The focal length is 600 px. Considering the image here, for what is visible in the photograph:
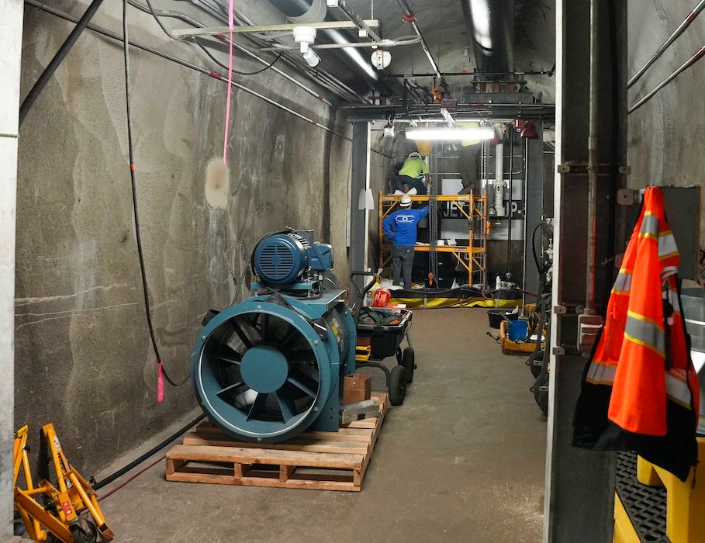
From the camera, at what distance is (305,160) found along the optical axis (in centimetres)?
759

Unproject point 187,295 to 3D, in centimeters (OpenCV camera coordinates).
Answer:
(-125, 18, 452)

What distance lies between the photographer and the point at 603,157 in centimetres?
213

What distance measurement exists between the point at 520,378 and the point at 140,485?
3.83 meters

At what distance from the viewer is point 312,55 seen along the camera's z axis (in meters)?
4.64

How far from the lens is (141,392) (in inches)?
156

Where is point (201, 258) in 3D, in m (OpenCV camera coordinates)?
(-1.20, -0.10, 4.74)

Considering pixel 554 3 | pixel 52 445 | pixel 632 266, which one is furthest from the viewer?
pixel 554 3

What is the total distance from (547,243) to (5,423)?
958 centimetres

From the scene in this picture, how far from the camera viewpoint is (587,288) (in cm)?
214

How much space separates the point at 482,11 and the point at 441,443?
14.3 ft

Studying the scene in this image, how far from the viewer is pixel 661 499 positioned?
2266 millimetres

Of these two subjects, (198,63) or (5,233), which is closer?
(5,233)

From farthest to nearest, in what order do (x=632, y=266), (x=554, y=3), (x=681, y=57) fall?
(x=554, y=3) → (x=681, y=57) → (x=632, y=266)

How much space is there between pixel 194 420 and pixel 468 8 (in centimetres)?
473

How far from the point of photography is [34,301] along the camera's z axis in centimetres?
299

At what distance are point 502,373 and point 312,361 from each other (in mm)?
3059

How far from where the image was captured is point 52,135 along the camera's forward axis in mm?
3074

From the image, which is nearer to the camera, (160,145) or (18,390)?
(18,390)

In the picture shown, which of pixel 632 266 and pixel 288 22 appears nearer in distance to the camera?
pixel 632 266

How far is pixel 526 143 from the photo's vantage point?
32.9 feet

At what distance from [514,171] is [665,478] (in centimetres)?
1149

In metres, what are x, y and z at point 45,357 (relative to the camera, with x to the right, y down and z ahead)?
(-1.57, 0.44, 3.06)
